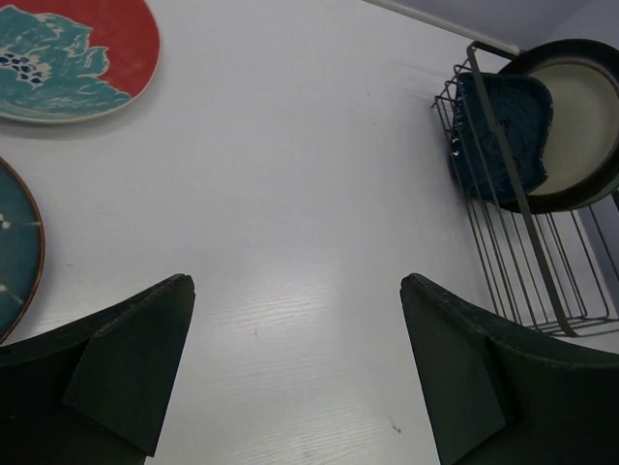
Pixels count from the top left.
[INFO] rack in view: yep
[INFO] pixel of the red plate: (x=68, y=48)
